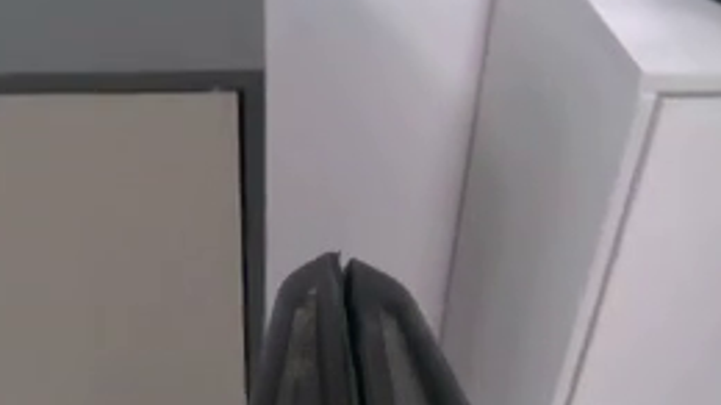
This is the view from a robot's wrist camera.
whats closer to the camera the point at <56, 362> or the point at <508, 153>
The point at <56, 362>
The point at <636, 48> is how far from the point at <314, 117>? I need it in mm.
Roughly 320 millimeters
How far back from the lens is the point at <636, 48>? I need it in mm.
Roughly 477 millimeters
what is distance between the point at <56, 362> and the point at <137, 173>
I need it in mm.
Roughly 136 millimeters
Determine whether the point at <553, 367> is located at a distance greater than 1000 millimeters from the camera. Write 1 for yes and 0 for no.
0
how far away is the point at <702, 295> from the point at <553, 367>
I need it in mm.
Roughly 96 millimeters
What's the depth to the point at <314, 117>? I need it in mm.
Roughly 748 millimeters
